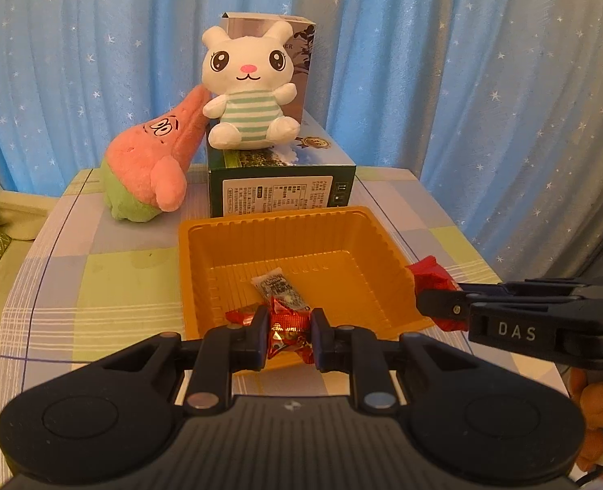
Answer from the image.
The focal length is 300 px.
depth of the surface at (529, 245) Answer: about 93.7 cm
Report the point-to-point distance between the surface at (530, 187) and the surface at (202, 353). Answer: about 110.3 cm
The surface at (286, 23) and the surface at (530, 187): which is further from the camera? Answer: the surface at (530, 187)
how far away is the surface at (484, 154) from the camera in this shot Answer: about 70.3 cm
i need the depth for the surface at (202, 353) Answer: about 8.0 cm
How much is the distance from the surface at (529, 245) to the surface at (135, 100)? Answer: about 139.4 cm
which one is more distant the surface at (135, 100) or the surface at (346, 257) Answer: the surface at (135, 100)
